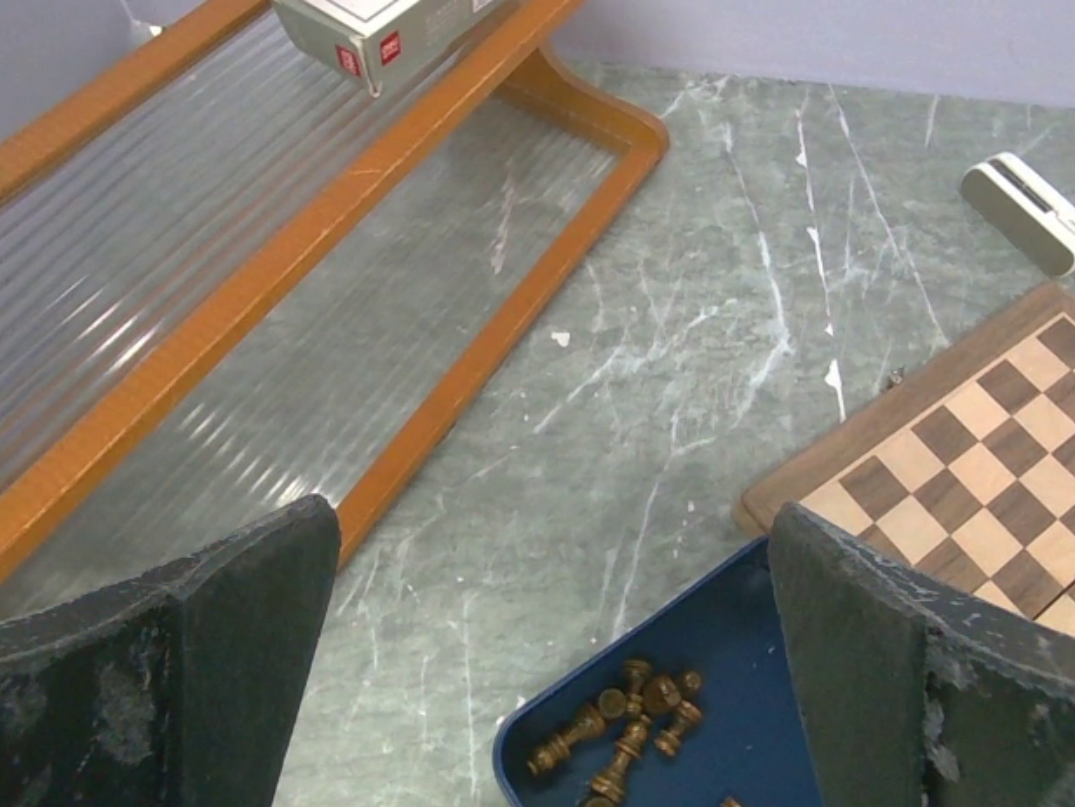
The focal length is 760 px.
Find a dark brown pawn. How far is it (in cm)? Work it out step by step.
Pixel: (586, 727)
Opposite edges: (532, 775), (599, 714)
Span in the image = sqrt((599 - 532)^2 + (775 - 714)^2) = 91 px
True span ≈ 4.1 cm
Distance from the camera = focal length * true span / span in the image = 760 * 4.1 / 91 = 34.2 cm
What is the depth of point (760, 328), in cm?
50.0
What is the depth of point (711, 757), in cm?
37.5
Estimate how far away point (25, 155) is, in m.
0.318
